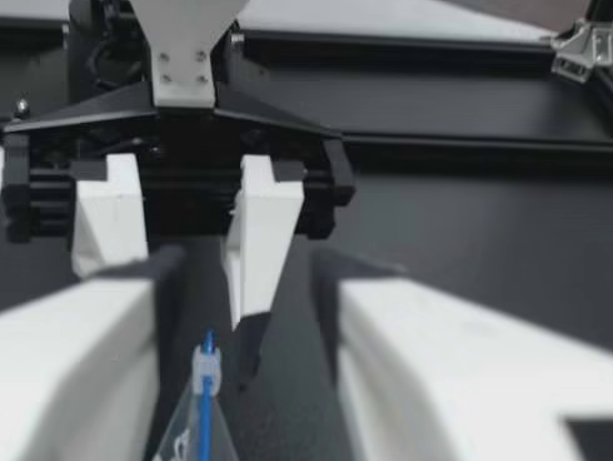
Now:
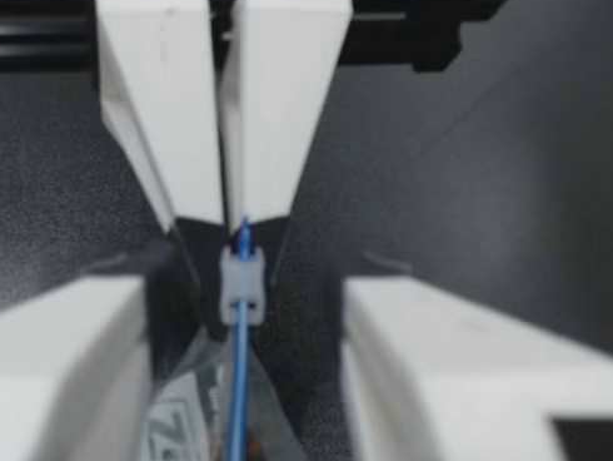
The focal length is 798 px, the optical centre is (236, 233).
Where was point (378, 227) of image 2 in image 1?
[311, 385]
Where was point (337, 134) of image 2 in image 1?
[279, 321]
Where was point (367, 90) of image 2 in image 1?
[300, 291]
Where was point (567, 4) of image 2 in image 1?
[447, 231]
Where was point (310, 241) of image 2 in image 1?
[260, 395]
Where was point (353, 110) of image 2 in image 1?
[291, 305]
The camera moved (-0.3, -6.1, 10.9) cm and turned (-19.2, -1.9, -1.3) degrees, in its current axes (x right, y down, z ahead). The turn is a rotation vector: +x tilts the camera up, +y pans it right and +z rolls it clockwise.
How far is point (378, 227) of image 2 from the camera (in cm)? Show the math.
Same point in image 1: (311, 385)
Lens distortion: small
Without the rotation = (311, 385) rotated by (19.2, 1.9, 1.3) degrees = (337, 117)
Shift in y = 117 - 227 = -110 px
Pixels from centre = 117 - 233 = -116 px
Depth = (focal length * move down - pixels from centre * move ahead) / shift = (798 * (-6.1) - (-116) * 10.9) / (-110) = (-4867.8 - (-1264.4)) / (-110) = -3603.4 / (-110) = 32.8 cm
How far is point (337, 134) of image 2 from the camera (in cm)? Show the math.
Same point in image 1: (279, 321)
Lens distortion: small
Without the rotation = (279, 321) rotated by (19.2, 1.9, 1.3) degrees = (308, 51)
Shift in y = 51 - 134 = -83 px
Pixels from centre = 51 - 233 = -182 px
Depth = (focal length * move down - pixels from centre * move ahead) / shift = (798 * (-6.1) - (-182) * 10.9) / (-83) = (-4867.8 - (-1983.8)) / (-83) = -2884 / (-83) = 34.7 cm
